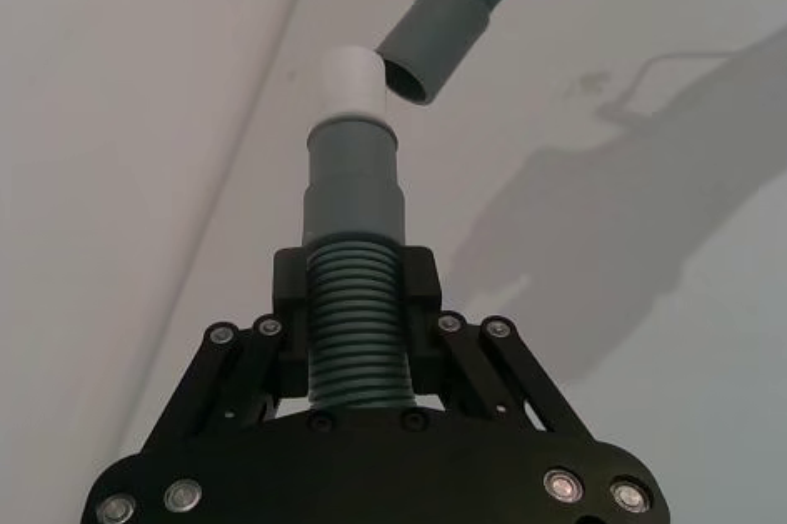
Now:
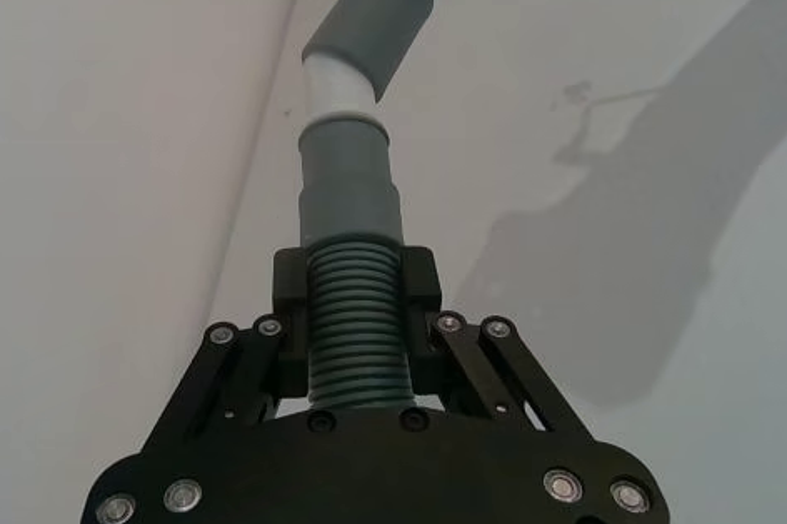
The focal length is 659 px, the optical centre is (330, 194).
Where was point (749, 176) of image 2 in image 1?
[782, 190]
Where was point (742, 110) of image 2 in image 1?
[786, 122]
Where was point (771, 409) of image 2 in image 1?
[769, 431]
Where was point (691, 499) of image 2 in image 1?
[670, 509]
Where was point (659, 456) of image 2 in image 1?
[643, 460]
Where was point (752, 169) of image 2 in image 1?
out of view
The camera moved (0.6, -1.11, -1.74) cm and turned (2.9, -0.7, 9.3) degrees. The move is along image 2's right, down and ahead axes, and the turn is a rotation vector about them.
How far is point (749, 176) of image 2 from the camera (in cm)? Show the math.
In image 1: (782, 190)
Lens distortion: small
With the camera's turn undone = (782, 190) rotated by (-2.9, 0.7, -9.3) degrees = (789, 149)
Shift in x = 789 - 749 = 40 px
Pixels from centre = 789 - 330 = 459 px
Depth = (focal length * move right - pixels from centre * move ahead) / shift = (659 * 0.6 - 459 * (-1.74)) / 40 = (395.4 - (-798.66)) / 40 = 1194.06 / 40 = 29.9 cm
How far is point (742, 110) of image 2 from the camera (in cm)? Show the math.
In image 1: (786, 122)
Lens distortion: small
With the camera's turn undone = (786, 122) rotated by (-2.9, 0.7, -9.3) degrees = (780, 82)
Shift in x = 780 - 742 = 38 px
Pixels from centre = 780 - 330 = 450 px
Depth = (focal length * move right - pixels from centre * move ahead) / shift = (659 * 0.6 - 450 * (-1.74)) / 38 = (395.4 - (-783)) / 38 = 1178.4 / 38 = 31.0 cm
